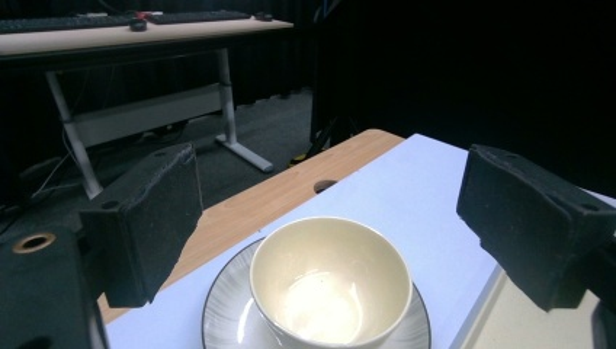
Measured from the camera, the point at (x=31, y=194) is 1.498 m away.
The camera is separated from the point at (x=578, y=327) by 0.283 m.
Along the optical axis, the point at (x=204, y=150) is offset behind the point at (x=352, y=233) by 1.588 m.
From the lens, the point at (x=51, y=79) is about 1.148 m away.
